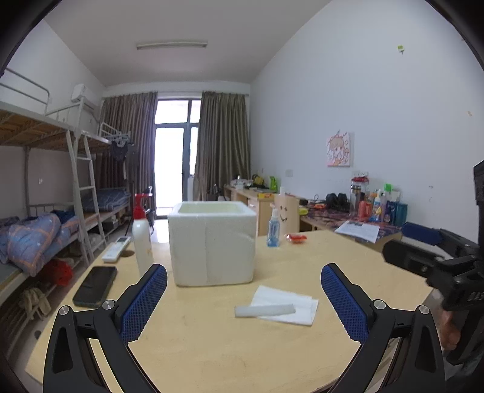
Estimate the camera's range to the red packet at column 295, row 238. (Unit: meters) approximately 0.653 m
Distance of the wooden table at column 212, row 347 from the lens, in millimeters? approximately 218 mm
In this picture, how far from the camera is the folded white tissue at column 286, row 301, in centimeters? approximately 32.4 cm
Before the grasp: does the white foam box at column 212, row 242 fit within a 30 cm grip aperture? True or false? true
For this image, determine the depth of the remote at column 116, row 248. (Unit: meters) approximately 0.483 m
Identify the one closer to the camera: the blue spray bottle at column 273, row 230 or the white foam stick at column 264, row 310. the white foam stick
